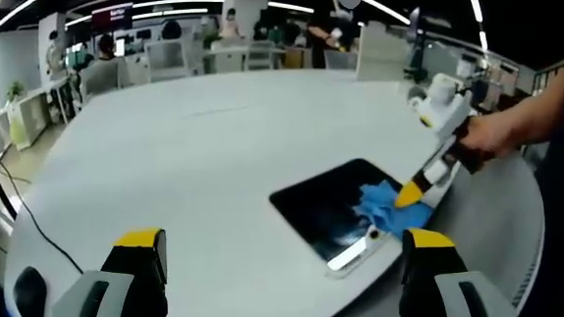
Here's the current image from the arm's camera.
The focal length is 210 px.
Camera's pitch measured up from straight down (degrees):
57
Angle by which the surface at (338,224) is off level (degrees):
0
